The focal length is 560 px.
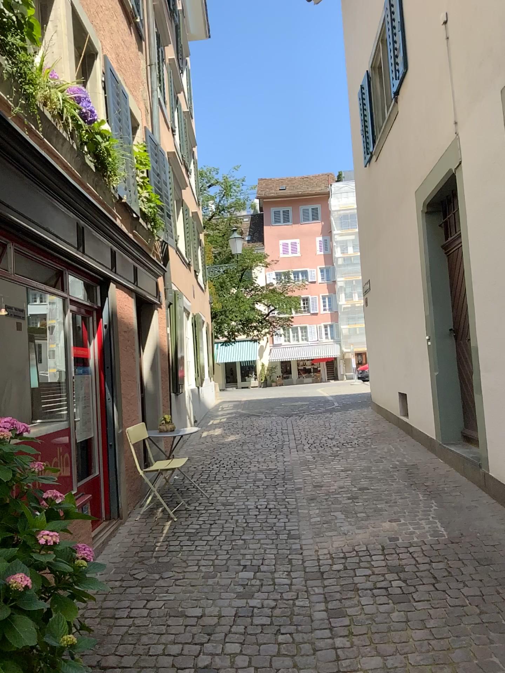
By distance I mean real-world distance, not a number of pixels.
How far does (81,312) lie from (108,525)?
68.7 inches

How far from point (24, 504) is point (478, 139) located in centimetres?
427

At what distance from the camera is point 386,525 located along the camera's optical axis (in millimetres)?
4332

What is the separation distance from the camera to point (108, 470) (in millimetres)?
4828

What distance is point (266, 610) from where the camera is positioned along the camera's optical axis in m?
3.15

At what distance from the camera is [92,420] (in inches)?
182

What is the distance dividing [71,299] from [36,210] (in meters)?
0.92

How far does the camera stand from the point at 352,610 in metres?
3.08

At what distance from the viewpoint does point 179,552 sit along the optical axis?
405 centimetres

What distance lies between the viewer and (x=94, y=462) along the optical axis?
15.5ft

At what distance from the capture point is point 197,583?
352 centimetres

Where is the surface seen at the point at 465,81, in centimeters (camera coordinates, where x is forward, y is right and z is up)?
(465, 176, 210)

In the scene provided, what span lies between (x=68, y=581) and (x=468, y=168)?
4.38 meters

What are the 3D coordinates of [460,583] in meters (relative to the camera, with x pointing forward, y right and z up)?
(3.27, 1.20, -1.45)

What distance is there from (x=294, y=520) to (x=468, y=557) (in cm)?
146

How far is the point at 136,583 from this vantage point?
11.7 feet

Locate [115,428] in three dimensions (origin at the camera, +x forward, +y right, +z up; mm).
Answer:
(4992, -1225, -836)
